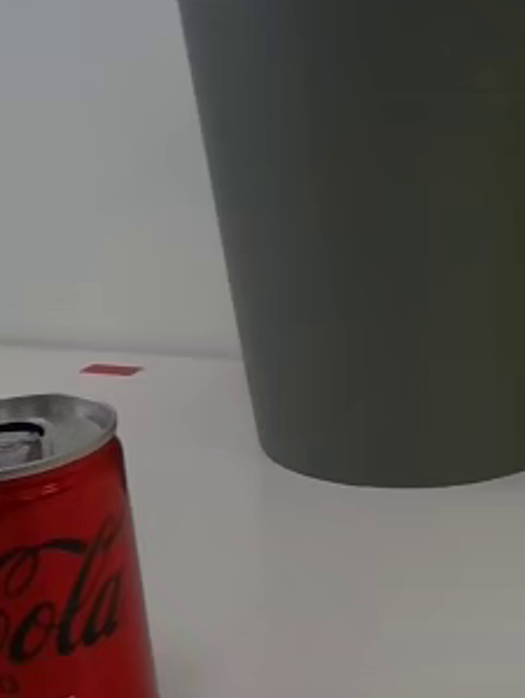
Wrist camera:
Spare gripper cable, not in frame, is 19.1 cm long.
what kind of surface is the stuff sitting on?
Plain white, smooth tabletop-like surface
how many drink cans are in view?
There is one drink can in view.
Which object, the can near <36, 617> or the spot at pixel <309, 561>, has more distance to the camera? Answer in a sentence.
Between the can near <36, 617> and the spot at pixel <309, 561>, the object deeper in the scene is the spot at pixel <309, 561>.
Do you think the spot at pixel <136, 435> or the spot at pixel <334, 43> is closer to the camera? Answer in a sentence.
From the camera's viewpoint, the closer of the spot at pixel <136, 435> and the spot at pixel <334, 43> is the spot at pixel <334, 43>.
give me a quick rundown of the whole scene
A red cola can with black script lettering is at the lower left, cut off by the frame edge. A dark grey tapered container fills much of the right side and runs out of the top of the frame. A small flat red patch lies further back on the left.
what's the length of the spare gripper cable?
19.1 cm
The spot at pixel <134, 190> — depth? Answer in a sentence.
In camera coordinates, the spot at pixel <134, 190> has a depth of 651 mm.
